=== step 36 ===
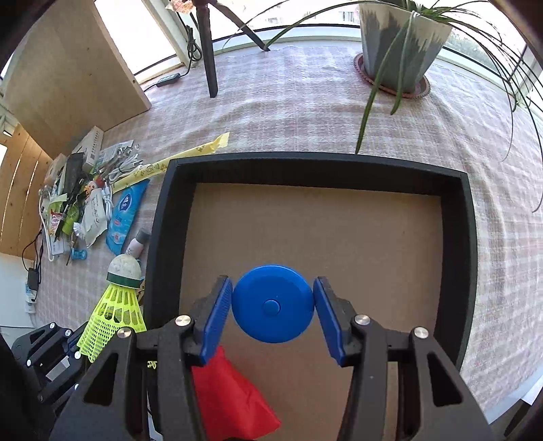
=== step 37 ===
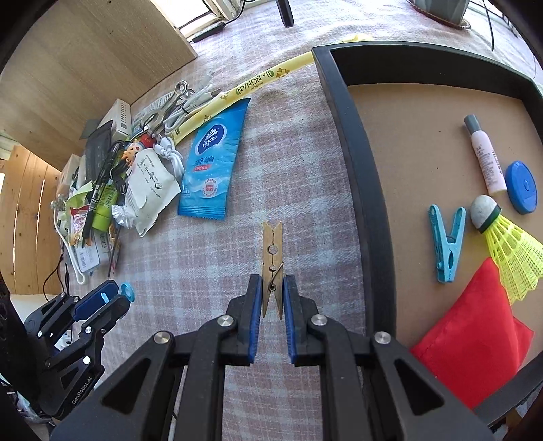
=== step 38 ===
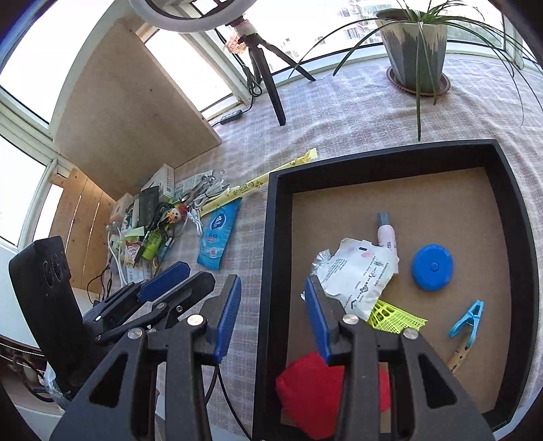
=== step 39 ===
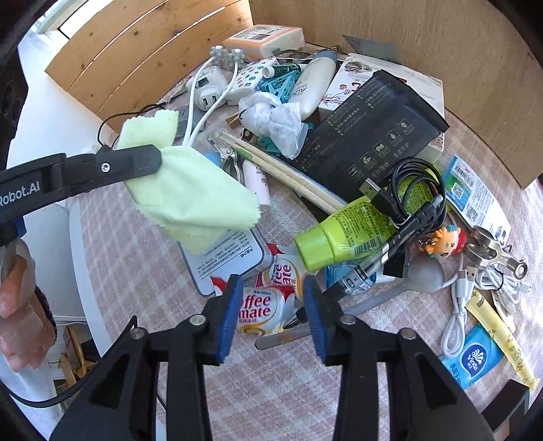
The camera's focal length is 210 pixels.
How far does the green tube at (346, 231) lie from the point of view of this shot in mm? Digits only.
135
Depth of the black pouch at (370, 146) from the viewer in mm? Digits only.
141
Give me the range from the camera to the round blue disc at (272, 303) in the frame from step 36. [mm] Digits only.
111
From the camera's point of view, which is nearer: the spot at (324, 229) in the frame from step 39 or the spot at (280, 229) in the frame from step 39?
spot at (324, 229) in the frame from step 39
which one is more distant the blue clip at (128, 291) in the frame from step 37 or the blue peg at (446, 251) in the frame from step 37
blue clip
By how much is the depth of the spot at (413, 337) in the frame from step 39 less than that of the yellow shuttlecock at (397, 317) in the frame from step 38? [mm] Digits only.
87
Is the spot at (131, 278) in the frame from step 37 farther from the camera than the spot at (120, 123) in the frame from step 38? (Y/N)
N
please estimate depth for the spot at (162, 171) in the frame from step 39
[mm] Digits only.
110
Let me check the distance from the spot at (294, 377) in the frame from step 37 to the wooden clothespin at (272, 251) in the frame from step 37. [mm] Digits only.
112
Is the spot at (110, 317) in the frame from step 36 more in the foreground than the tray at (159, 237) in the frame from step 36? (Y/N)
Y
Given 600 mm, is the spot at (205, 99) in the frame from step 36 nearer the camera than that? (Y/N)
Y
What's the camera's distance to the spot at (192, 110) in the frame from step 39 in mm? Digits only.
206
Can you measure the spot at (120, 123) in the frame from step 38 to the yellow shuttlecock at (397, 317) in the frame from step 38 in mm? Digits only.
633
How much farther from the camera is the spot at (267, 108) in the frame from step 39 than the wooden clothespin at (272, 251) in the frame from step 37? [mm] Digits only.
39
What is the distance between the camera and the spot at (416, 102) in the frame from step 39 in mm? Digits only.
120
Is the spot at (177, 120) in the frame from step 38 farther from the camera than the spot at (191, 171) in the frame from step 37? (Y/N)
Y
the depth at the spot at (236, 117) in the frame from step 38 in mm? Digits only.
447
